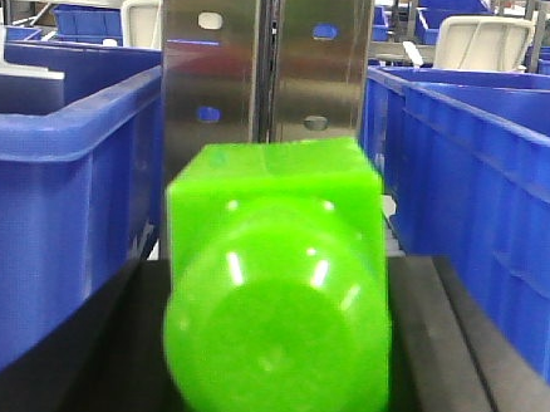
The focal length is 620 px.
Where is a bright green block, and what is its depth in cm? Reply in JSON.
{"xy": [278, 322], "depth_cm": 7.7}
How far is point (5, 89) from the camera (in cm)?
26.6
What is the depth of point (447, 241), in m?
0.483
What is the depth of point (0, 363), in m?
0.269
